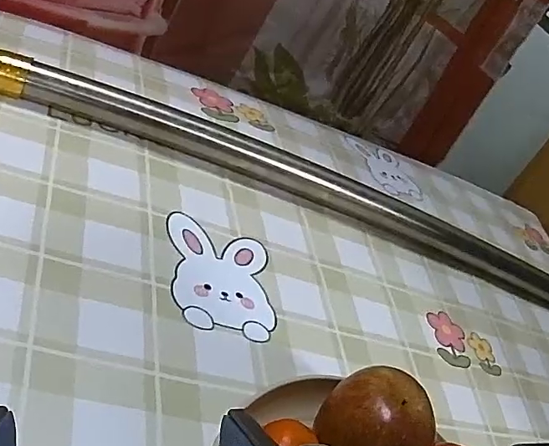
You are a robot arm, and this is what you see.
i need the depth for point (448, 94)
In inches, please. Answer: 34.8 inches
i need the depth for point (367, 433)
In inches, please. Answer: 10.6 inches
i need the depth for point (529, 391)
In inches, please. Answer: 18.5 inches
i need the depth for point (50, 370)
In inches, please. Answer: 10.2 inches
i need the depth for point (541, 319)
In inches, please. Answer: 22.6 inches
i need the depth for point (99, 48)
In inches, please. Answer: 20.1 inches
